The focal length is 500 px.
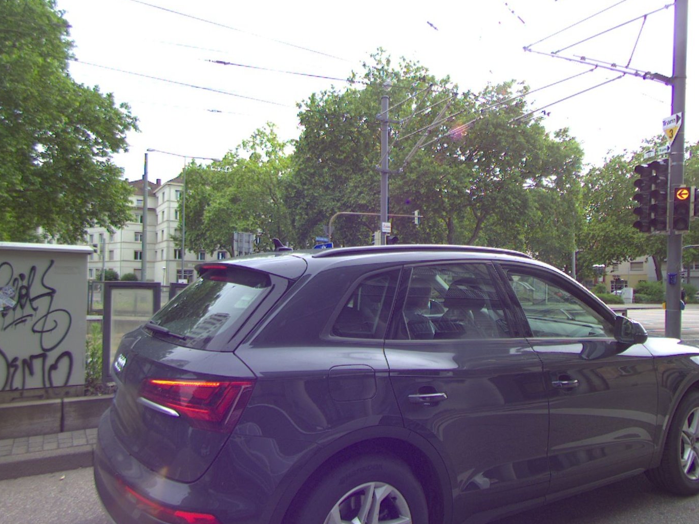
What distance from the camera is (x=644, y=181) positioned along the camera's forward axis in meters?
10.3

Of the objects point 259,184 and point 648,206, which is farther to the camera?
point 259,184

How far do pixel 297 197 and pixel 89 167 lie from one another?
58.7ft

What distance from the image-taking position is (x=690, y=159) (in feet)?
214

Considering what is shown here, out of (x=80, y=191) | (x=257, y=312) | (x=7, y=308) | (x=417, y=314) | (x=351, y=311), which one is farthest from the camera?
(x=80, y=191)

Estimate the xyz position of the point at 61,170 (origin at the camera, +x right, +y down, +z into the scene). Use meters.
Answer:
(-18.67, -5.72, 32.36)

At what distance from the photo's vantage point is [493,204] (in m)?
44.0

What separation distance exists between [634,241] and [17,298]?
88090mm

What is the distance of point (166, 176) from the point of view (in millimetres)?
79039

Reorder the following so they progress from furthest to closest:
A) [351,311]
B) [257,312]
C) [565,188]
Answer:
[565,188]
[351,311]
[257,312]

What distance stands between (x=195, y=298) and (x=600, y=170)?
261 feet

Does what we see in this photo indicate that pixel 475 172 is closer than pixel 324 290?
No

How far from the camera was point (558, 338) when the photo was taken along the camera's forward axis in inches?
114

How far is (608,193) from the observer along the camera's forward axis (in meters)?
74.6

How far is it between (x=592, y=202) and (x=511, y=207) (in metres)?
48.7

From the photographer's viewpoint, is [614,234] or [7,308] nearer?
[7,308]

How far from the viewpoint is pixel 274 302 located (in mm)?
2176

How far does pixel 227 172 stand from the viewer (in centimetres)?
6327

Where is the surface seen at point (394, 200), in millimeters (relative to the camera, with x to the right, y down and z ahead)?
(3438, -4531, 38710)

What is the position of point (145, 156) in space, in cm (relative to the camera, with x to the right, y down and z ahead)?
(-1288, -640, 3168)

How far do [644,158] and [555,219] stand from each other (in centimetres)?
3557

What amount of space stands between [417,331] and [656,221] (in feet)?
27.5

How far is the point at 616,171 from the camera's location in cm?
7124
